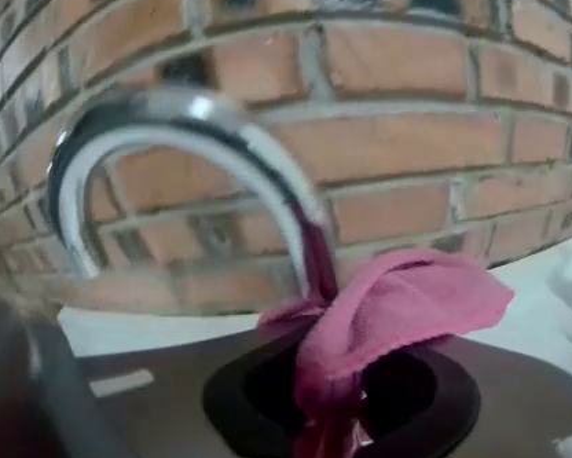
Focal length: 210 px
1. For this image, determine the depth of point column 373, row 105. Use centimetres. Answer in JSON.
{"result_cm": 11.7}
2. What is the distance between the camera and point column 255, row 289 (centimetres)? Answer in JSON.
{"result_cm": 21.2}
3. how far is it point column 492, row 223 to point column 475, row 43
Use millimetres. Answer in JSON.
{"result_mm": 181}
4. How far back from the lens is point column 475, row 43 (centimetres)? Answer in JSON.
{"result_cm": 7.7}
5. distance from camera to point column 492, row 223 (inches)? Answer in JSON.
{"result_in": 6.0}
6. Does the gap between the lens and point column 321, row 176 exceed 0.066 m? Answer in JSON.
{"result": true}
